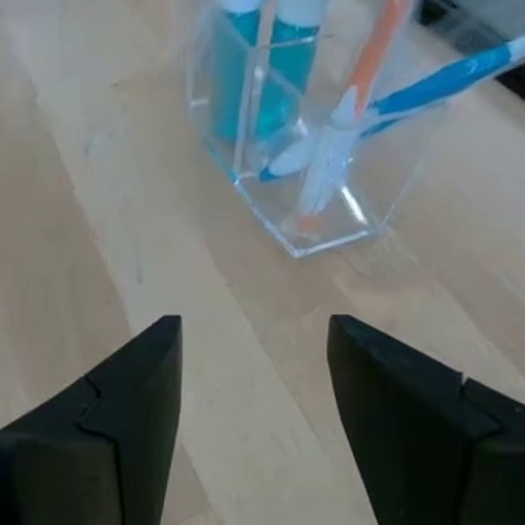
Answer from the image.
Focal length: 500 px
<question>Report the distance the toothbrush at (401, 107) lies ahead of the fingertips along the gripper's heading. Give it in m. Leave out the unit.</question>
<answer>0.106</answer>
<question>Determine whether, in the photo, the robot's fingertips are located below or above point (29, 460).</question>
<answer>above</answer>
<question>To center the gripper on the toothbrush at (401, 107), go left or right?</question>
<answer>right</answer>
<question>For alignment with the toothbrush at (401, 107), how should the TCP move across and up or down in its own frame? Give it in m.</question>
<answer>right by 0.066, up by 0.039</answer>
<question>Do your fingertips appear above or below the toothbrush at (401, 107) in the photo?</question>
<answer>below</answer>
